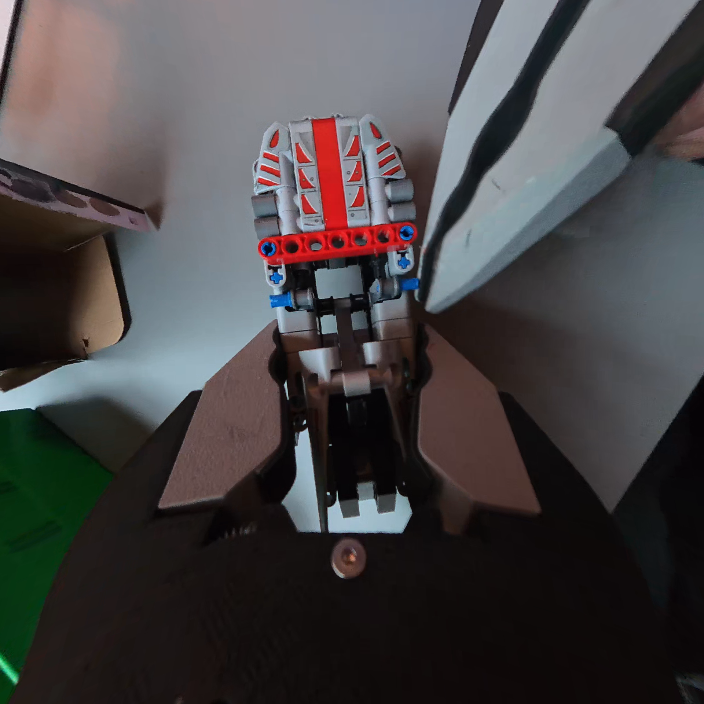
Which has the larger distance to the camera, the spot at pixel (625, 150) or the spot at pixel (608, 447)?
Answer:
spot at pixel (608, 447)
Depth ordering question: the open cardboard box at pixel (57, 289) in front of the pale grey table at pixel (552, 362) relative to the camera?
Answer:
no
Depth reading at the red beam at pixel (337, 244) in inches?
Answer:
4.1
farther from camera: the spot at pixel (47, 439) than the blue pins at pixel (280, 301)?
Answer:
yes
The red beam at pixel (337, 244) from the blue pins at pixel (280, 301), distance in inches?
Answer:
1.2
So how far is the spot at pixel (268, 427) from the open cardboard box at pixel (57, 289) in inches?
Answer:
11.4
At what distance from the camera does the spot at pixel (268, 427) appear in inches?
Answer:
3.1
Is distance camera to the spot at pixel (261, 347) smaller than 3 inches?
Answer:
no
